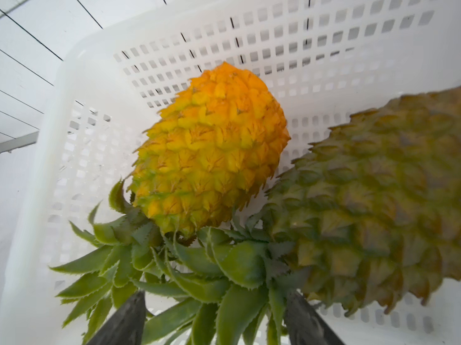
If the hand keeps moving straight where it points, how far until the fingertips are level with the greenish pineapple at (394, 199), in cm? Estimated 1.6 cm.
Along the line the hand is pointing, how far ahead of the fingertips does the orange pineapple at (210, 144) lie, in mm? Approx. 76 mm.
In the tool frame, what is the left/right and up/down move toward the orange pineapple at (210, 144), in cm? The sideways and vertical offset from the gripper's axis to the orange pineapple at (210, 144) is 0.5 cm to the left and 4.8 cm up.
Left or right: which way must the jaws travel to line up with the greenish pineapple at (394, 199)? Right, as far as I can tell.
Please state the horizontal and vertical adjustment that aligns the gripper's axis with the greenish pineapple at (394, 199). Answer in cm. Move the gripper 7.6 cm to the right and 4.3 cm up.
